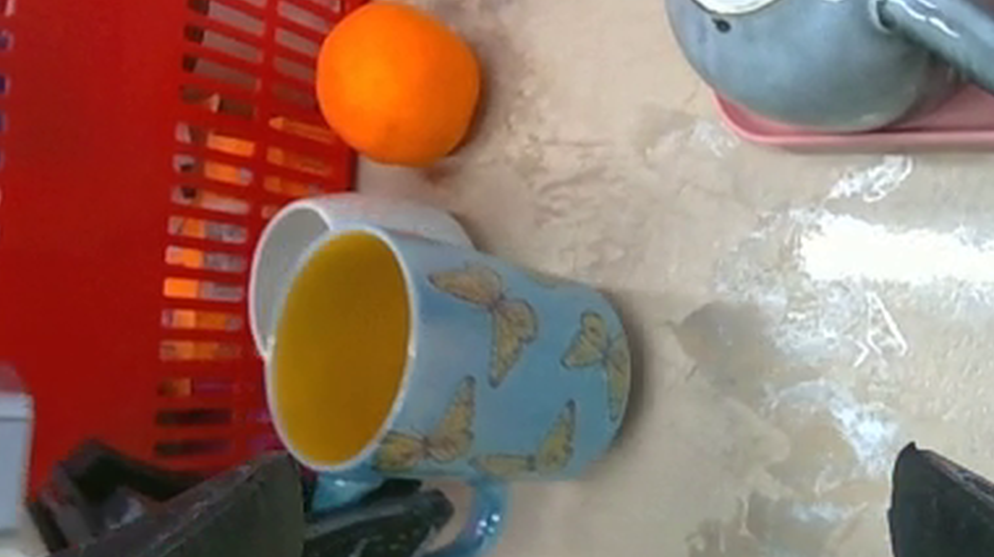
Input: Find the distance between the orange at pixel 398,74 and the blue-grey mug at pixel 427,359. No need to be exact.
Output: about 7 inches
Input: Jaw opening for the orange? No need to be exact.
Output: about 3 inches
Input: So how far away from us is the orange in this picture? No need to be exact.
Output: about 18 inches
